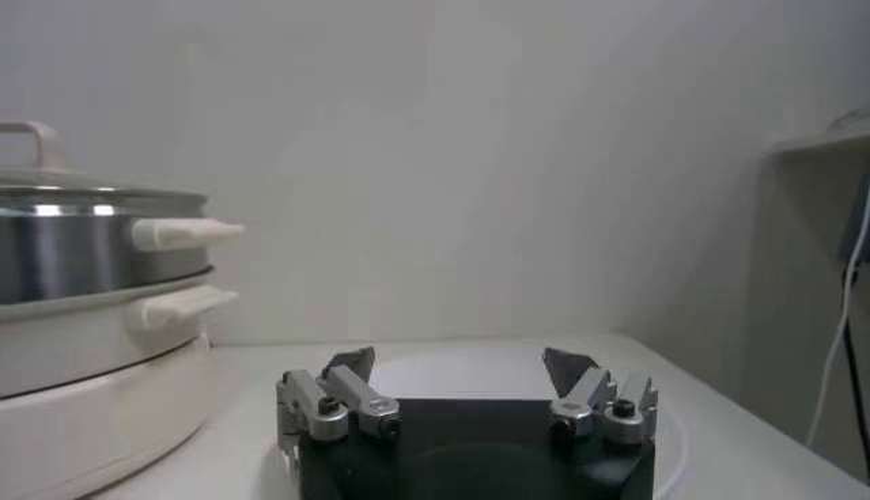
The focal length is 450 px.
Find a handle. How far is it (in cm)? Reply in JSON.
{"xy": [165, 310], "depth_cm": 33.8}
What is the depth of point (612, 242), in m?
0.732
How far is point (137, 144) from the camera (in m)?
0.672
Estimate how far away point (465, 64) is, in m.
0.682
